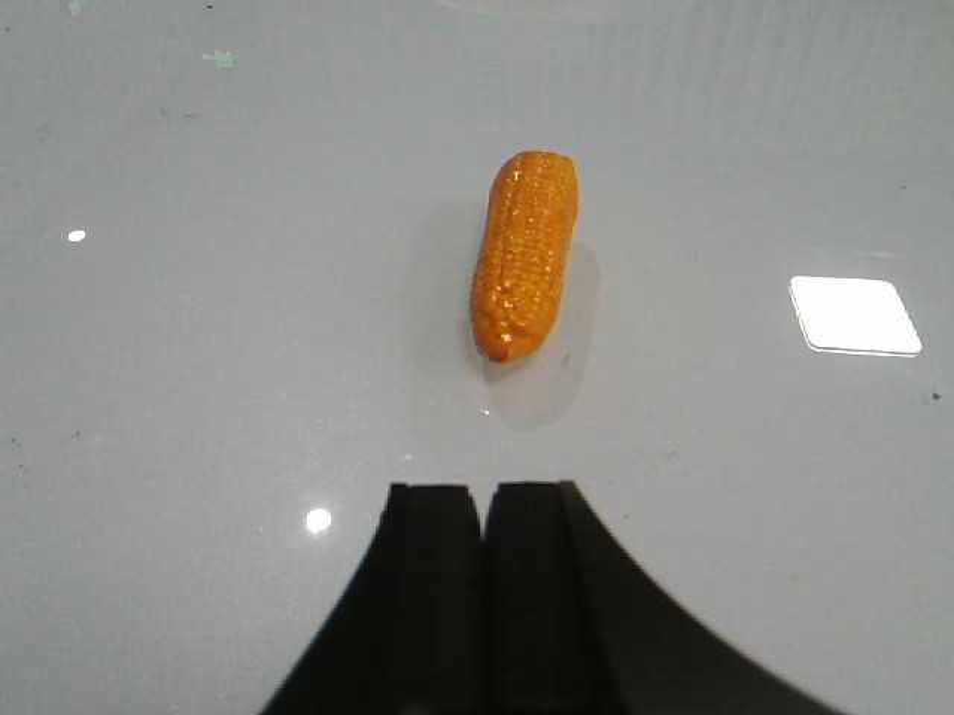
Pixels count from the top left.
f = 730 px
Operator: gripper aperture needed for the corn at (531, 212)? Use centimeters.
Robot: About 3.6 cm.
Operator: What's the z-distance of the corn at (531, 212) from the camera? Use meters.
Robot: 0.330 m, roughly.
